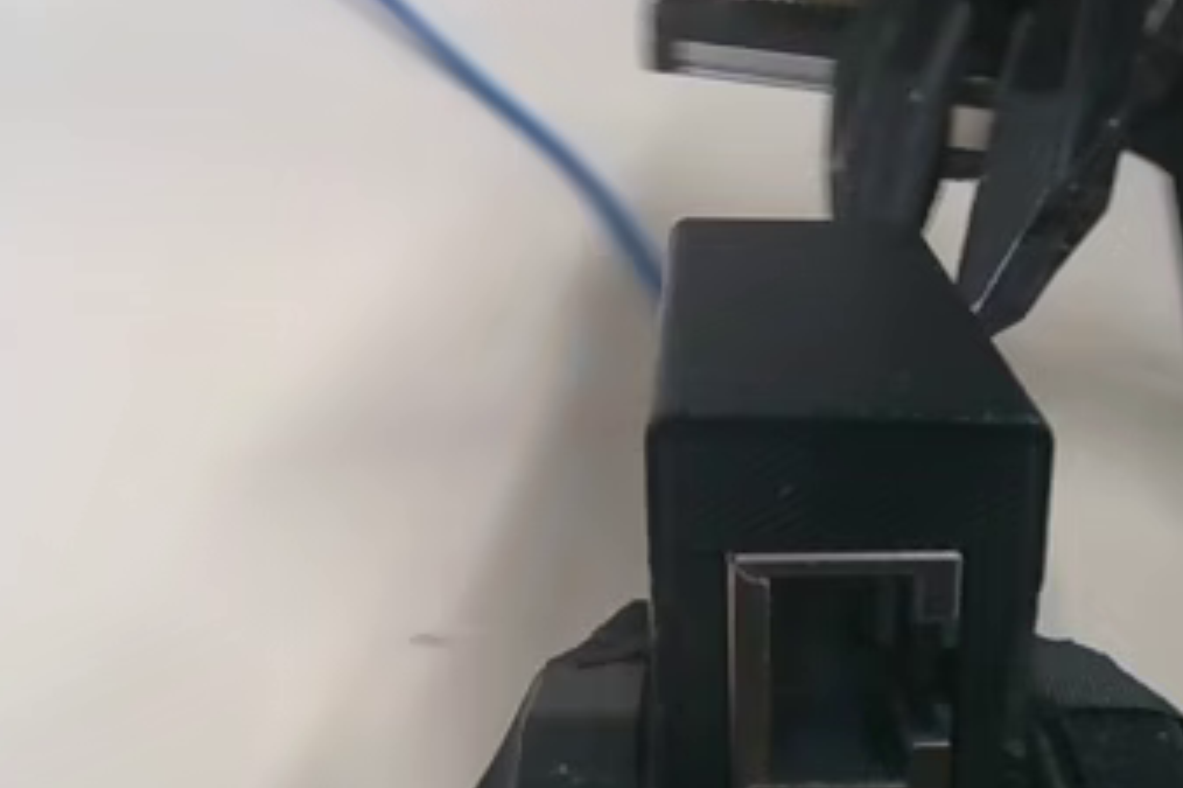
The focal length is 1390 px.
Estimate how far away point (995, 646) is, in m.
0.072
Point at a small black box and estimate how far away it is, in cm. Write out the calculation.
Location: (838, 709)
Edge pixels: (656, 744), (1020, 744)
Size in the image = 1020 - 656 = 364 px
Physical size ≈ 1.9 cm
Distance from the camera = focal length * physical size / size in the image = 1390 * 1.9 / 364 = 7.3 cm
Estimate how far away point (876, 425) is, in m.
0.070
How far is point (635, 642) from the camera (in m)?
0.093
